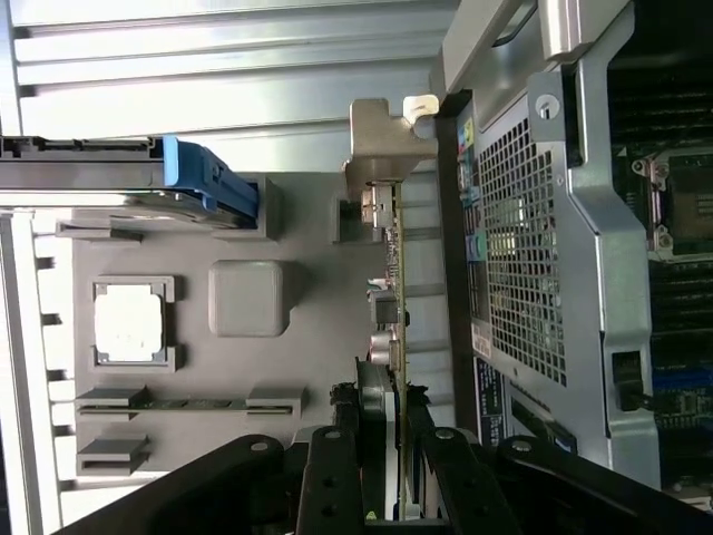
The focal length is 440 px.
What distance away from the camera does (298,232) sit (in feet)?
0.988

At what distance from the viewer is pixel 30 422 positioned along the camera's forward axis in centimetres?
30.7

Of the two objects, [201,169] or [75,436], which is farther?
[75,436]

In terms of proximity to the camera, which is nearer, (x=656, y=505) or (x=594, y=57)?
(x=656, y=505)

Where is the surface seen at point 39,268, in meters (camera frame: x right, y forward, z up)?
(-0.222, 0.305, 0.004)

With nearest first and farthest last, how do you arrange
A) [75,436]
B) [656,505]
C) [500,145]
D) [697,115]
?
[656,505]
[500,145]
[697,115]
[75,436]

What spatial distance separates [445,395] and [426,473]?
0.221m

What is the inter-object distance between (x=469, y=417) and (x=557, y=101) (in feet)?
0.697

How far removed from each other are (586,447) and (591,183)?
95 mm

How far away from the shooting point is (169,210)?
0.559 feet

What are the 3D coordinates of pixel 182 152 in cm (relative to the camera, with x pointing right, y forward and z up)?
(-5.7, 14.3, 4.0)

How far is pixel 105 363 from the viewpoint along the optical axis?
289 mm

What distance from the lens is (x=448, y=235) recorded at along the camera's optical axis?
0.291 metres

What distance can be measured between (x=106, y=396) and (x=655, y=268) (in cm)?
37.1

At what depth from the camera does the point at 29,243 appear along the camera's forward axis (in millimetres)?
303

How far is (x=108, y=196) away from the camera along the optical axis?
15.4 centimetres

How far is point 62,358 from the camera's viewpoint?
1.006 ft
